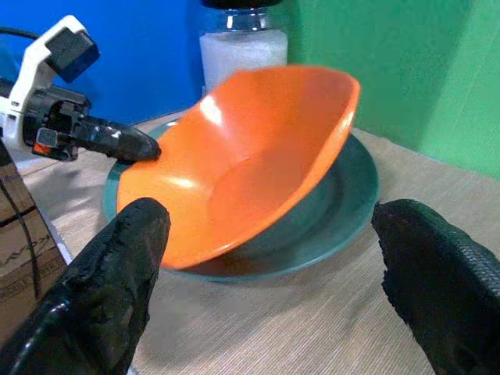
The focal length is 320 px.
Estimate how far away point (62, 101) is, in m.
0.251
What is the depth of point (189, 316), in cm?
20.5
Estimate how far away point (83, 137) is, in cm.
25.4
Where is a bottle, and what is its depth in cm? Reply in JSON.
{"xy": [244, 35], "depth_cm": 35.4}
